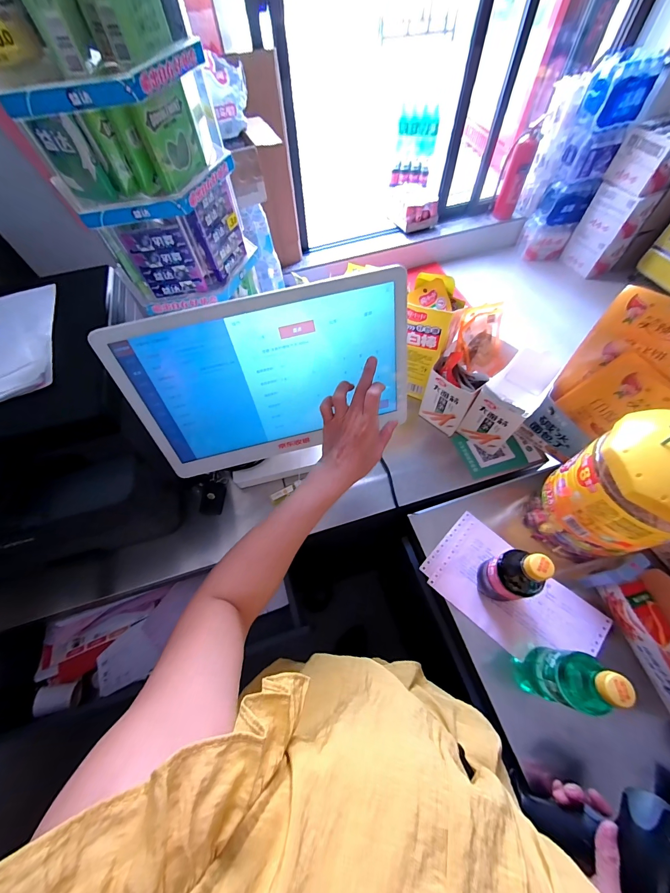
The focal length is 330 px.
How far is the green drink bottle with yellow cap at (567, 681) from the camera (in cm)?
39.6
